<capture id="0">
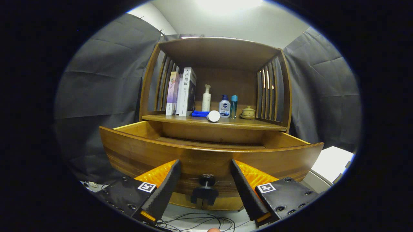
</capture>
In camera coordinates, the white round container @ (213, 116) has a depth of 32 cm.
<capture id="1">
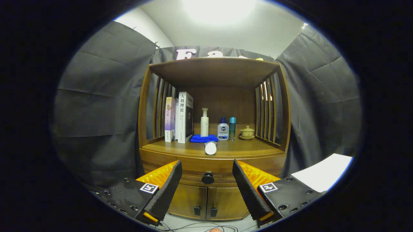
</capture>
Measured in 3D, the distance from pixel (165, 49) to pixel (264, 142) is 164 cm.
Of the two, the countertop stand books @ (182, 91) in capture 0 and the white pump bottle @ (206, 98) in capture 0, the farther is the white pump bottle.
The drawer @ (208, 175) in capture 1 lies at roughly 27 cm from the camera.
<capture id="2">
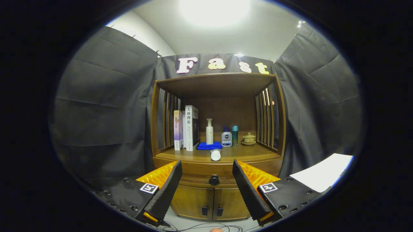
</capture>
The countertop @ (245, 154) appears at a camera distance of 43 cm.
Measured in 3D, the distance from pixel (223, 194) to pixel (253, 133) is 49 cm.
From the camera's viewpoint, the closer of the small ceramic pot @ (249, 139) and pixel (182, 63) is the small ceramic pot @ (249, 139).
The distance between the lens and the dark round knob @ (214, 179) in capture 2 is 32 cm.
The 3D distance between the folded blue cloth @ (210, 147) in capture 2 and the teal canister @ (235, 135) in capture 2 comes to 17 cm.
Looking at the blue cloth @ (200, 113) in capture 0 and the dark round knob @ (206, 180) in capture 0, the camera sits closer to the dark round knob.
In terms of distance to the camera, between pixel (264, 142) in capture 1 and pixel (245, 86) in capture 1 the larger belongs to pixel (245, 86) in capture 1.
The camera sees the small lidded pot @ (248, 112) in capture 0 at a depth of 55 cm.
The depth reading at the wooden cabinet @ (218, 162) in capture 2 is 36 cm.
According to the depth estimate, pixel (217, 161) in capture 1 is 30 cm from the camera.
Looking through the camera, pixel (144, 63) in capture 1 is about 89 cm away.
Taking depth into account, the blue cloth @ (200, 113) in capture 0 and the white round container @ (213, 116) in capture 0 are 19 cm apart.
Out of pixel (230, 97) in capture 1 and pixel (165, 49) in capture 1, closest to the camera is pixel (230, 97) in capture 1.
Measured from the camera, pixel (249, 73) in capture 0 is 62 cm away.
